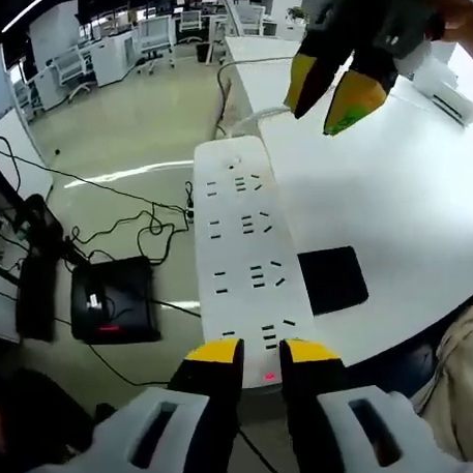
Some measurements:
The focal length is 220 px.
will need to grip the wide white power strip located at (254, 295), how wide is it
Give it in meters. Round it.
Around 0.07 m, I'd say.
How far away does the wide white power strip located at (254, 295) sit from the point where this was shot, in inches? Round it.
Roughly 6 in.
